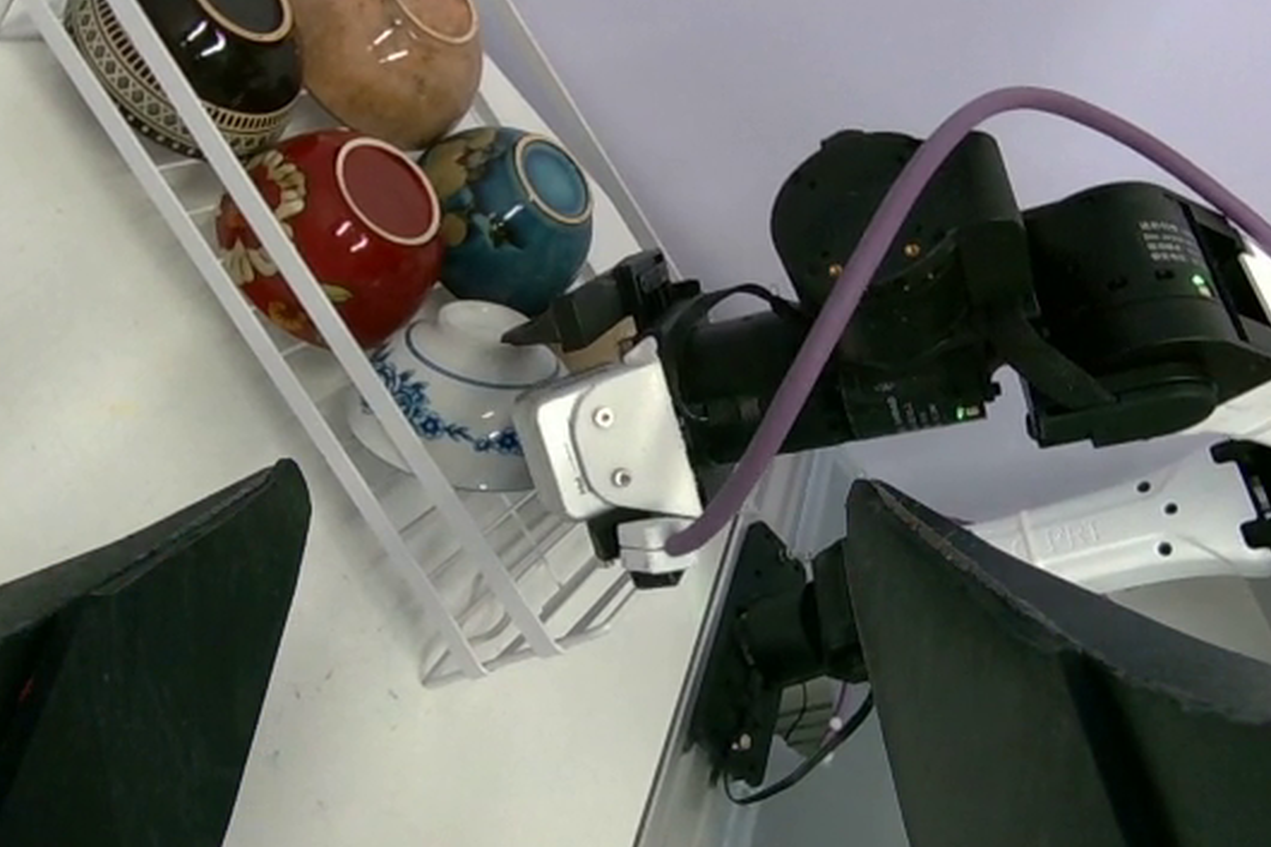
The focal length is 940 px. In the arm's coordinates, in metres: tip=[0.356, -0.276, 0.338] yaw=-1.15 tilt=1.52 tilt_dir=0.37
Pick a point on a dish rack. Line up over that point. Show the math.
Dish rack: pixel (509, 581)
Going straight down, the gripper lands at: (4, 800)
Gap right in the image ≈ 0.147 m
Gap up in the image ≈ 0.099 m
Image right, in the arm's axes = (cos(yaw), sin(yaw)) = (cos(-1.15), sin(-1.15)) = (0.408, -0.913)
Image up, in the arm's axes = (-sin(yaw), cos(yaw)) = (0.913, 0.408)
Move = gap right × image right + gap up × image up = 0.147 × (0.408, -0.913) + 0.099 × (0.913, 0.408) = (0.150, -0.094) m
New position = tip + move = (0.356, -0.276) + (0.150, -0.094) = (0.506, -0.370) m
Distance to move = √(0.150² + (-0.094)²) = 0.177 m
Already lined up (within 0.02 m)? 0.177 ≥ 0.02, so no
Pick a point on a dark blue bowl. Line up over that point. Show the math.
Dark blue bowl: pixel (514, 195)
Going straight down, the gripper lands at: (4, 800)
Gap right in the image ≈ 0.121 m
Gap up in the image ≈ 0.320 m
Image right, in the arm's axes = (cos(yaw), sin(yaw)) = (cos(-1.15), sin(-1.15)) = (0.408, -0.913)
Image up, in the arm's axes = (-sin(yaw), cos(yaw)) = (0.913, 0.408)
Move = gap right × image right + gap up × image up = 0.121 × (0.408, -0.913) + 0.320 × (0.913, 0.408) = (0.342, 0.020) m
New position = tip + move = (0.356, -0.276) + (0.342, 0.020) = (0.698, -0.256) m
Distance to move = √(0.342² + 0.020²) = 0.343 m
Already lined up (within 0.02 m)? 0.343 ≥ 0.02, so no
